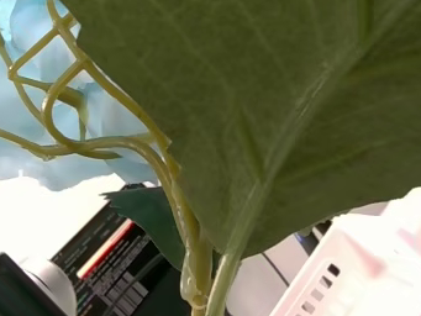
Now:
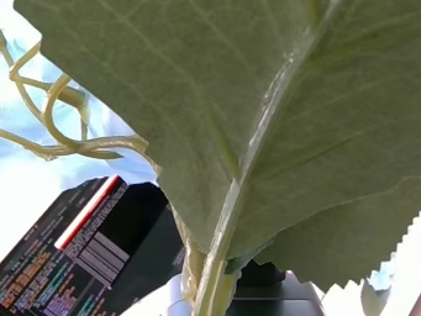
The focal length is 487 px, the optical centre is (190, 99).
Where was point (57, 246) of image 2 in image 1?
[79, 275]
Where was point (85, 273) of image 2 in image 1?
[104, 304]
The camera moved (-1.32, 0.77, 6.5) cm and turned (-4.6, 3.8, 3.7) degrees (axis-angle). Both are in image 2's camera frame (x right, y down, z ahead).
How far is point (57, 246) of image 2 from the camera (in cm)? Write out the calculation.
Match in image 1: (79, 275)
Lens distortion: small
With the camera's turn undone = (79, 275) rotated by (4.6, -3.8, -3.7) degrees = (58, 242)
Shift in y = 242 − 246 = -4 px, too small to triangulate
Estimated depth ≈ 187.5 cm
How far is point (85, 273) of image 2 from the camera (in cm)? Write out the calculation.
Match in image 1: (104, 304)
Lens distortion: small
With the camera's turn undone = (104, 304) rotated by (4.6, -3.8, -3.7) degrees = (85, 268)
Shift in y = 268 − 273 = -5 px, too small to triangulate
Estimated depth ≈ 186.6 cm
